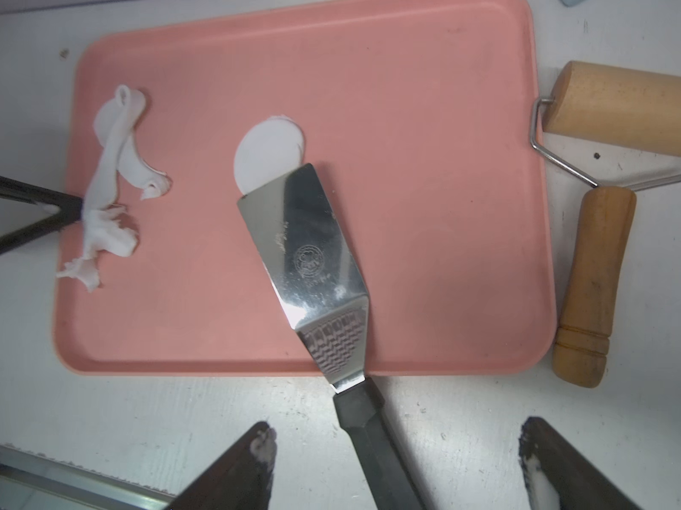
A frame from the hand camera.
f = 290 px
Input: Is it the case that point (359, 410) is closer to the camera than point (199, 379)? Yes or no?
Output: Yes
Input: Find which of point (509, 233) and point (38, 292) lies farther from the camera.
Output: Point (38, 292)
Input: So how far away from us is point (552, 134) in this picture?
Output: About 191 millimeters
